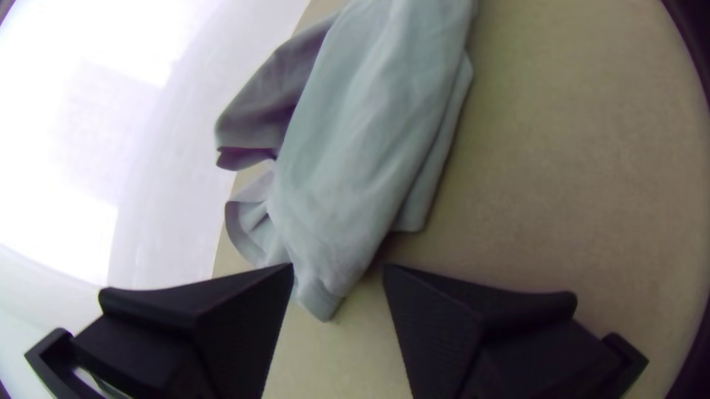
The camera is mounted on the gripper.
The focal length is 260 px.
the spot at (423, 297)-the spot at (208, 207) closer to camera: The spot at (423, 297)
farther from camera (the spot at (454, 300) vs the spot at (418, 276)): The spot at (418, 276)
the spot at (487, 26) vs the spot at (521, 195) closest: The spot at (521, 195)
